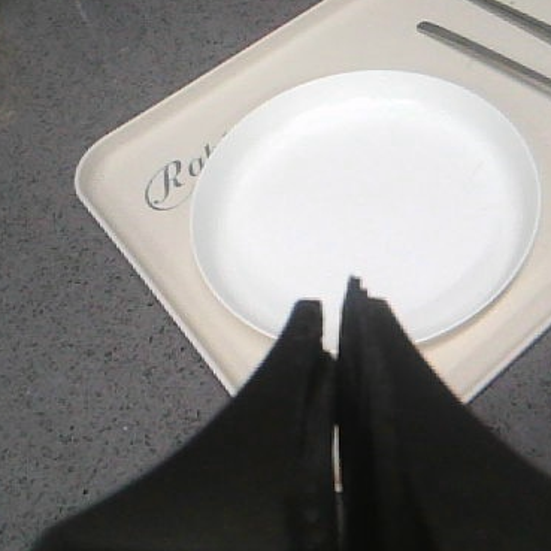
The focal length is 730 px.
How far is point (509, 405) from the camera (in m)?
0.324
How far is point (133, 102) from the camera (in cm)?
48.4
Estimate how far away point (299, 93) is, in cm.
44.1
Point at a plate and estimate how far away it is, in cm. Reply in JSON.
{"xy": [388, 179], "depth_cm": 40.8}
